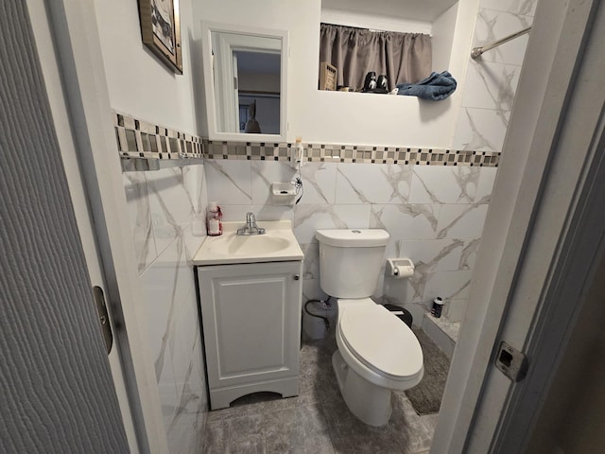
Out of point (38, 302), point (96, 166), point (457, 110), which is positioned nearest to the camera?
point (38, 302)

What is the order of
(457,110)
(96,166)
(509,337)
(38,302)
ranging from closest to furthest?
(38,302), (96,166), (509,337), (457,110)

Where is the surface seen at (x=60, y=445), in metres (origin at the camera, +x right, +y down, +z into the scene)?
(-0.26, 0.23, 0.26)

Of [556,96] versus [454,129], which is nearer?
[556,96]

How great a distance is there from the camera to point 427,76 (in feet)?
5.31

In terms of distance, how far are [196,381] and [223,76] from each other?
1.51 m

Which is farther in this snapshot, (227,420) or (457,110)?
(457,110)

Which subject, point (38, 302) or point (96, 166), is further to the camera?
point (96, 166)

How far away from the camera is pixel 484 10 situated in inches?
56.4

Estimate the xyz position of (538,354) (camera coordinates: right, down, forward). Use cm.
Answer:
(38, 20, 39)

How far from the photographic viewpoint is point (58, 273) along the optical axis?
0.25 metres

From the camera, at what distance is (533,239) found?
38cm

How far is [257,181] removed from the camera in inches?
59.4

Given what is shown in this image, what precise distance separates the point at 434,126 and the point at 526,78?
138cm

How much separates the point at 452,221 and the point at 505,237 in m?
1.56

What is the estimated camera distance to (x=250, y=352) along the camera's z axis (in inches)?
49.8

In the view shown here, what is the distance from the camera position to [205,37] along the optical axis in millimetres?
1224

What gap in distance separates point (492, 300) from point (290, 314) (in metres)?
0.96

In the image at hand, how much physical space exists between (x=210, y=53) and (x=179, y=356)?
1383 millimetres

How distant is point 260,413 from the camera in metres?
1.29

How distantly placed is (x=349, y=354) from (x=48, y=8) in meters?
1.32

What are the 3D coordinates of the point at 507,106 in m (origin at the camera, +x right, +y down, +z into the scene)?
(1.37, -0.80, 1.63)

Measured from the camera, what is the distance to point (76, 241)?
0.89 feet
